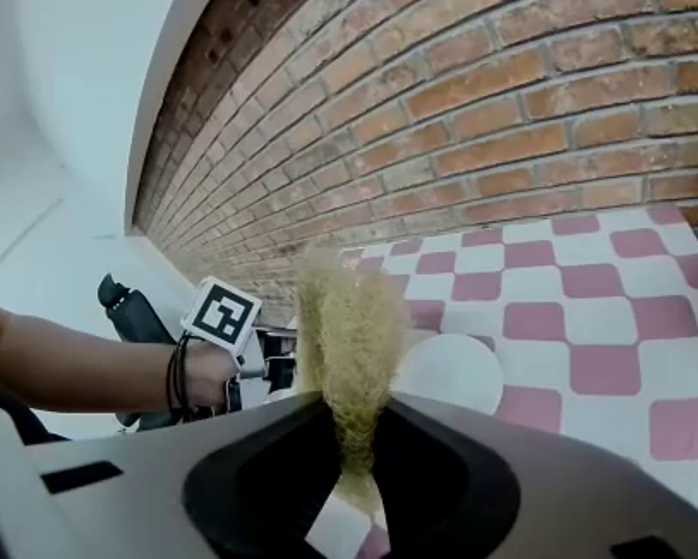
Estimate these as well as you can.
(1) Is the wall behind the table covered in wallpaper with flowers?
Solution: No, it's brick.
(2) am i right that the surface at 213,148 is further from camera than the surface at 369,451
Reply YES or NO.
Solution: YES
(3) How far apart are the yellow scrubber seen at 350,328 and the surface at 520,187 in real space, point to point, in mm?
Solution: The straight-line distance between the yellow scrubber seen at 350,328 and the surface at 520,187 is 475 millimetres.
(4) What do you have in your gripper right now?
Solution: I'm holding a yellowish-green, rough-textured scrubber or sponge.
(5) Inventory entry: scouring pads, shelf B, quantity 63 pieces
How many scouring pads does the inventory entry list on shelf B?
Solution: The entry lists 63 pieces.
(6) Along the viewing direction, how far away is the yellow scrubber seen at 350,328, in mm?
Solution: Relative to the camera, the yellow scrubber seen at 350,328 sits at a depth of 84 millimetres.
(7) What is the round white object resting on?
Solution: The pink and white checked surface.
